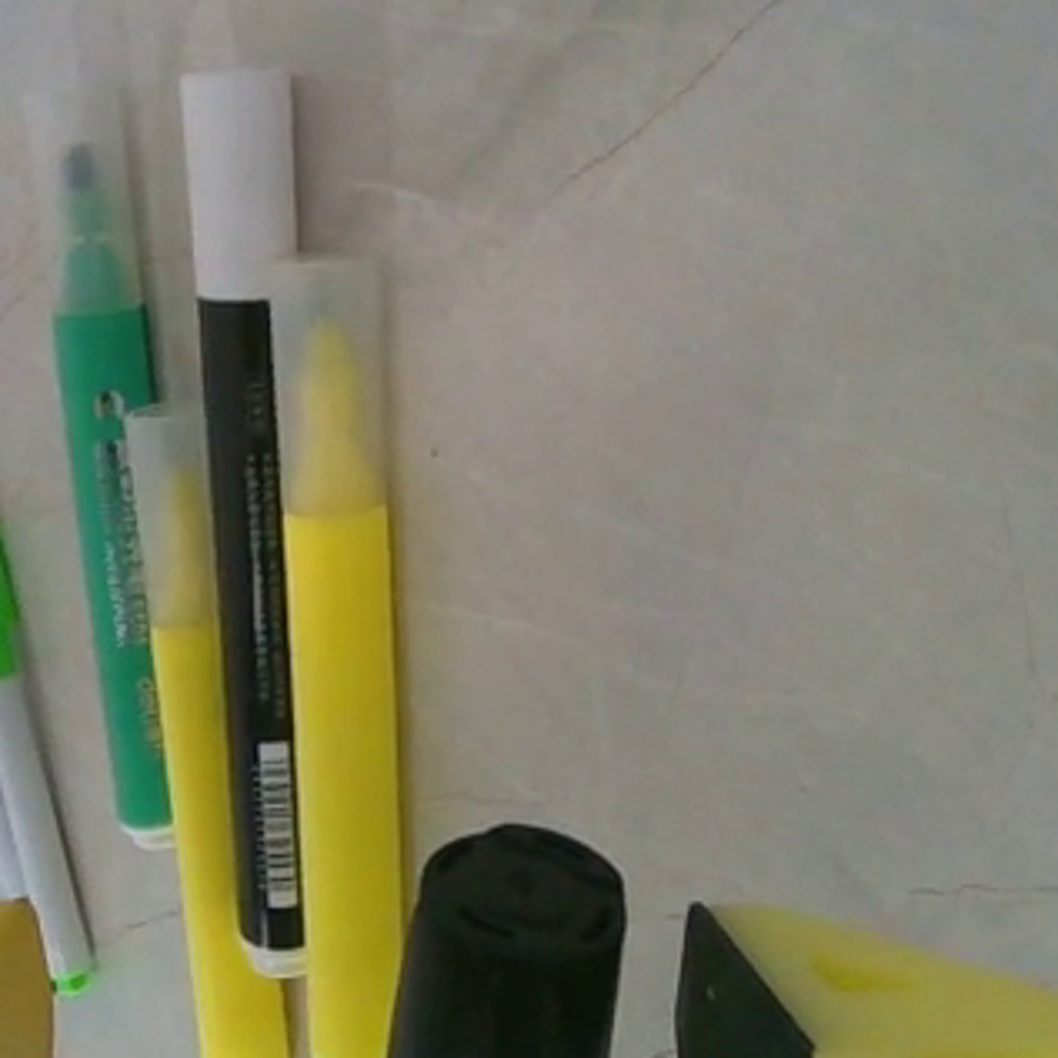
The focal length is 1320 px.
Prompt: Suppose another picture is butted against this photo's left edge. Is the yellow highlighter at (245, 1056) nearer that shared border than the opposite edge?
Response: yes

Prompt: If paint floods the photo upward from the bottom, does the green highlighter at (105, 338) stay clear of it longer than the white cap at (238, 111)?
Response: no

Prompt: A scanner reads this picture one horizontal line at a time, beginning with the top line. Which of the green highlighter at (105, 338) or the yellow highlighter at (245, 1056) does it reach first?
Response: the green highlighter

